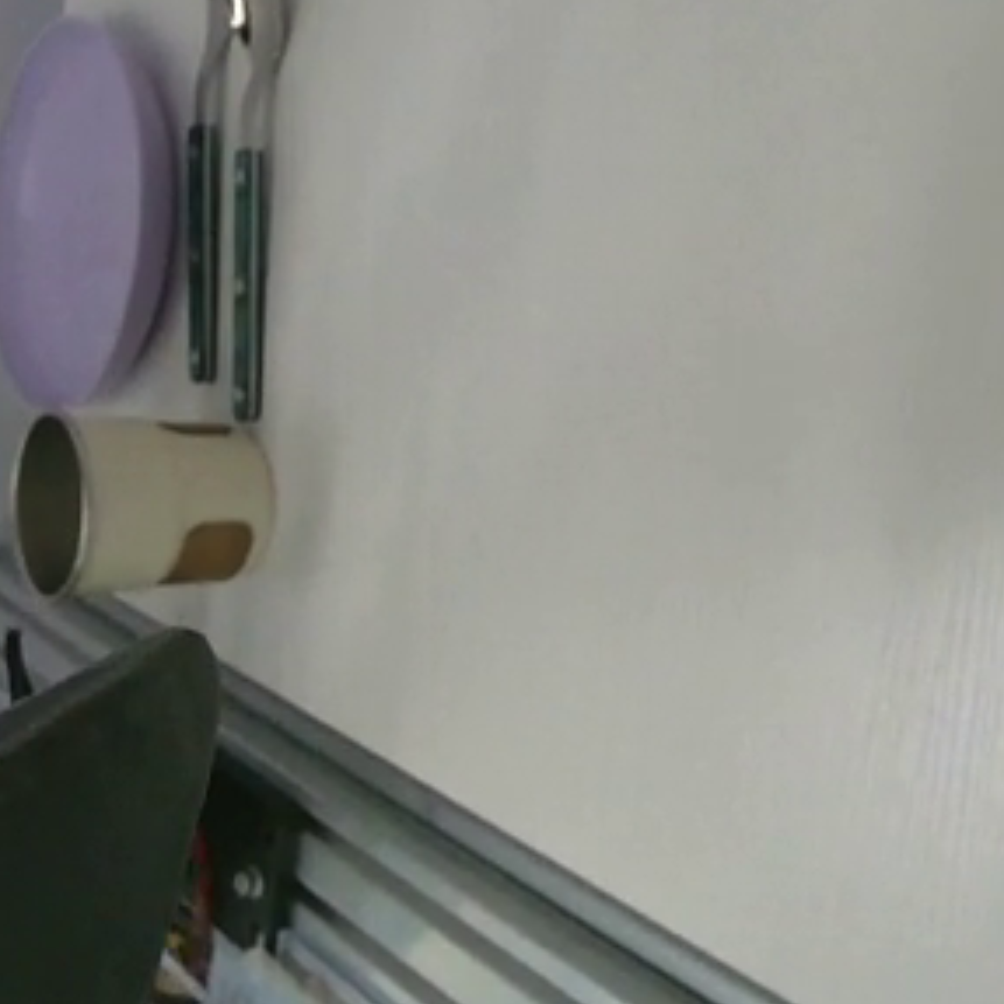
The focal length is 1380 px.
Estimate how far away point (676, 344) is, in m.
0.406
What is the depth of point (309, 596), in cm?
55.5
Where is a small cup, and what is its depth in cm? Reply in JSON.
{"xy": [120, 505], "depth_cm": 52.5}
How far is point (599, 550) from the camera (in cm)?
43.0
